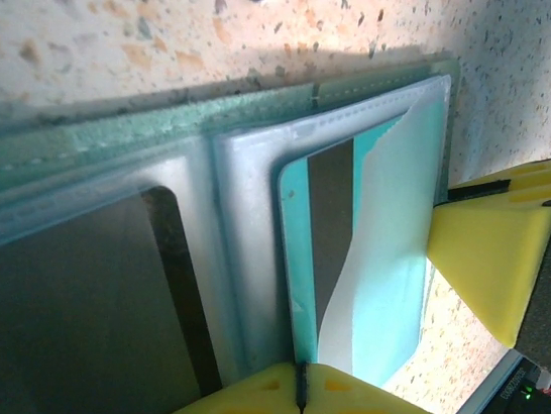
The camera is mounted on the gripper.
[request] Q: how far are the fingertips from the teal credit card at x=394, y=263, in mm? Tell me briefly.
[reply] Measured at the fingertips, my distance to the teal credit card at x=394, y=263 is 39 millimeters.
